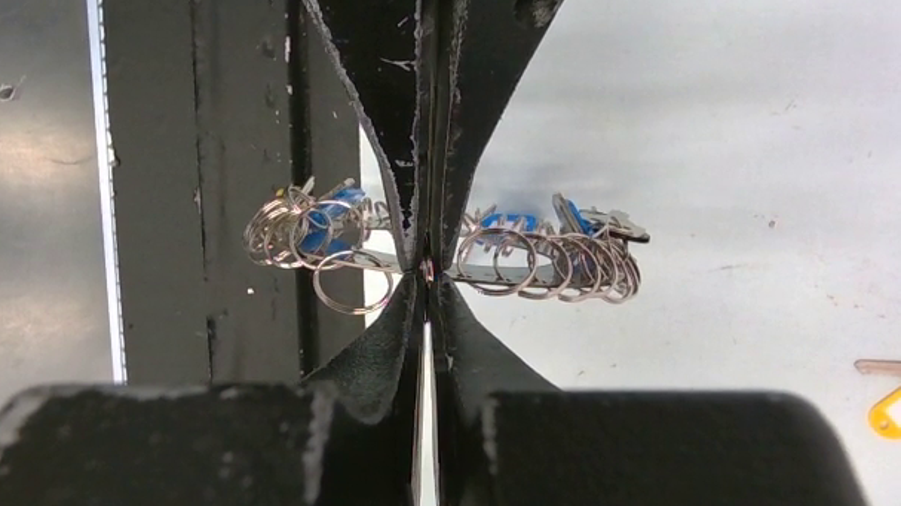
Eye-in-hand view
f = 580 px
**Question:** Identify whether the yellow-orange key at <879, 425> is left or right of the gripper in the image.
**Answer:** right

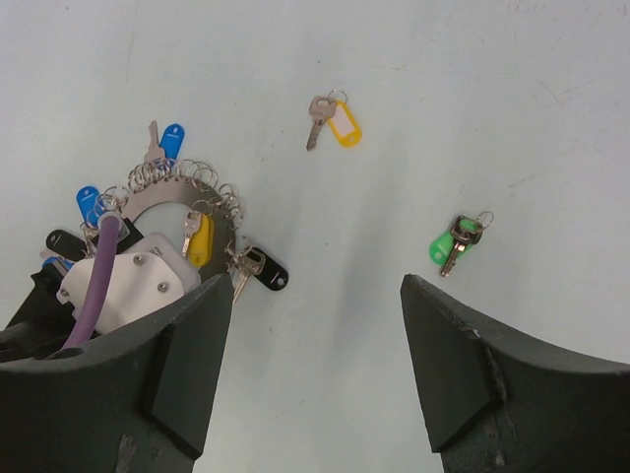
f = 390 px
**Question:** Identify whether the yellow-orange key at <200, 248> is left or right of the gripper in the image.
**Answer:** left

